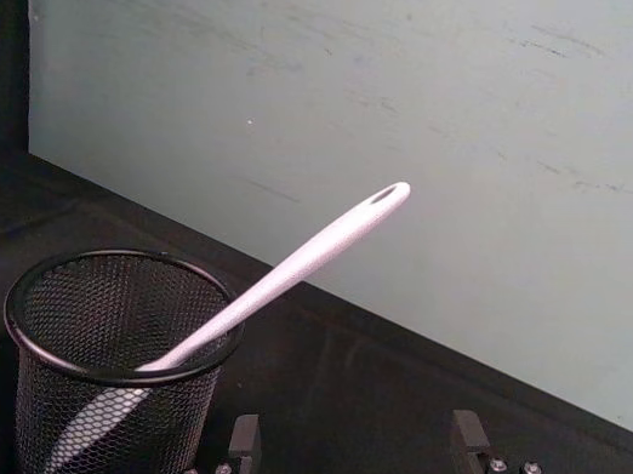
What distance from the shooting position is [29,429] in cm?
18.9

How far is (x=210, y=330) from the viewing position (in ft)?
0.66

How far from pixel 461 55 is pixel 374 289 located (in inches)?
14.26

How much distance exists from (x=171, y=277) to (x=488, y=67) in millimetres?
528

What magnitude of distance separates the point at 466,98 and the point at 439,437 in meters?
0.45

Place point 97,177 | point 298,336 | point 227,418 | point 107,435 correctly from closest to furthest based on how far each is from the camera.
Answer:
point 107,435 → point 227,418 → point 298,336 → point 97,177

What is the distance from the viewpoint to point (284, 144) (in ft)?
2.40

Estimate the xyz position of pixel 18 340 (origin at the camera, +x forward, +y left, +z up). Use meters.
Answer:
(0.165, 0.104, -0.036)

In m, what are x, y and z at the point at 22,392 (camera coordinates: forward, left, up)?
(0.184, 0.115, -0.061)

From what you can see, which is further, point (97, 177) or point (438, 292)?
point (97, 177)

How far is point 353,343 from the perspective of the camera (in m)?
0.39

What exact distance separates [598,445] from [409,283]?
0.39 m

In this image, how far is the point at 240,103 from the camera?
731 millimetres

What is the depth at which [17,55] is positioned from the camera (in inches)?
30.63

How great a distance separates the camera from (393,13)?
0.62 m

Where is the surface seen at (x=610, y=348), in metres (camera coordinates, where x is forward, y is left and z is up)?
(0.675, -0.426, -0.162)

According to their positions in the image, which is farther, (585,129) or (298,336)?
(585,129)

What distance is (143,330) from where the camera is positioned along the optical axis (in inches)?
9.63

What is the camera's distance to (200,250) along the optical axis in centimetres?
43.2

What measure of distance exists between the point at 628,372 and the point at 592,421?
36.6cm

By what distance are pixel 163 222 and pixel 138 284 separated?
22.9cm

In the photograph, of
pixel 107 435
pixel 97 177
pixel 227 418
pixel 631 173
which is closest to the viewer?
pixel 107 435

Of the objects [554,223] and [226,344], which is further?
[554,223]
